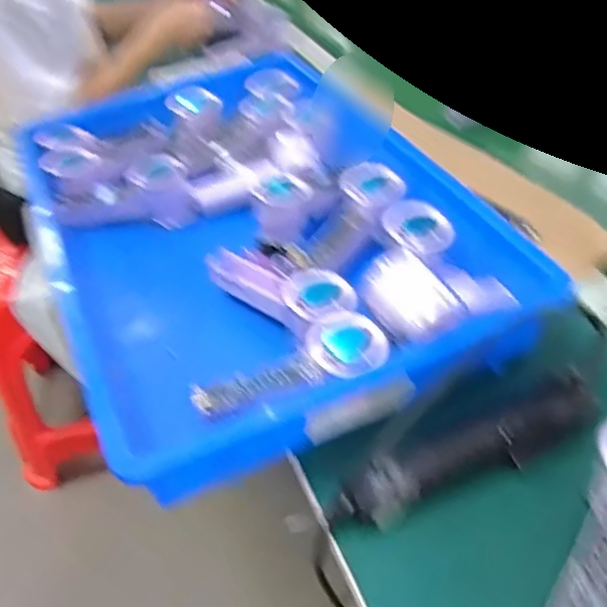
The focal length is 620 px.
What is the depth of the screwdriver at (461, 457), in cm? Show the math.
Opposite edges: (328, 518), (594, 395)
True span across the view ≈ 20.6 cm
Apparent span = √((594 - 328)² + (518 - 395)²) = 293 px
Distance from the camera = focal length × true span / apparent span = 620 × 20.6 / 293 = 43.6 cm
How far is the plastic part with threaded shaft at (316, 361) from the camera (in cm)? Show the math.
Opposite edges: (193, 405), (381, 330)
True span across the view ≈ 15.2 cm
Apparent span = √((381 - 193)² + (405 - 330)²) = 202 px
Distance from the camera = focal length × true span / apparent span = 620 × 15.2 / 202 = 46.7 cm
